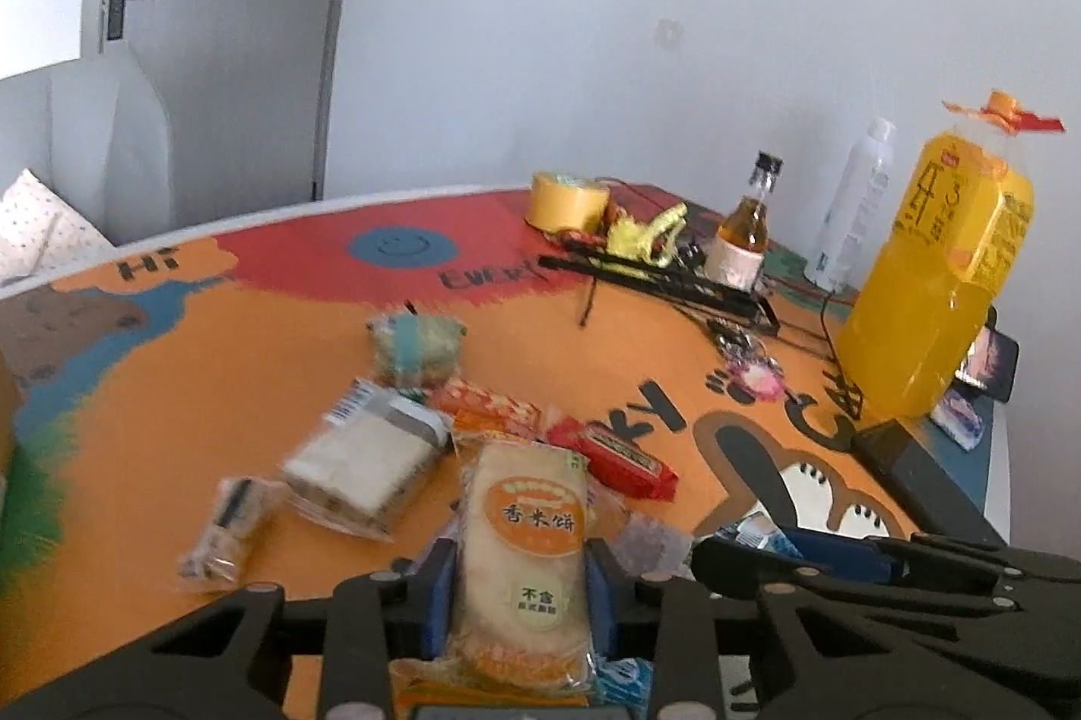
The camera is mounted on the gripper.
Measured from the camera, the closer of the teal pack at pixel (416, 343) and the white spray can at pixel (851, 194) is the teal pack.
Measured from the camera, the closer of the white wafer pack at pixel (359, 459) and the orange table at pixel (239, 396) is the white wafer pack.
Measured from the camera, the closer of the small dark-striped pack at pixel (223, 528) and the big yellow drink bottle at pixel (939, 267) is the small dark-striped pack.
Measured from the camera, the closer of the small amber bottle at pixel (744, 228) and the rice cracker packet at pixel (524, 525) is the rice cracker packet.
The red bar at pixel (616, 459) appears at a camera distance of 28 cm.
